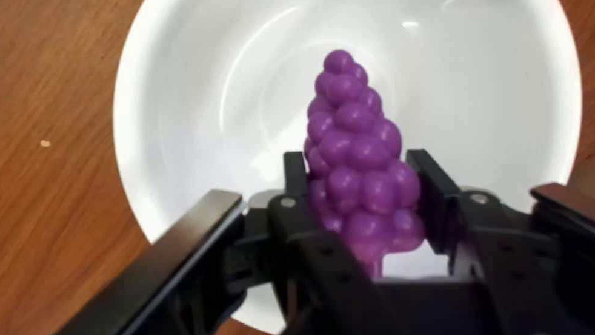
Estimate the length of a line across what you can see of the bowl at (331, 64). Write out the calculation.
Real size ~ 20.0 cm
Edge pixels: (116, 82), (574, 45)
Size in pixels = sqrt((574 - 116)**2 + (82 - 45)**2) = 459 px
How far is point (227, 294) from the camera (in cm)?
11.8
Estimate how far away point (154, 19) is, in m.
0.184
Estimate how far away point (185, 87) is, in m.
0.220
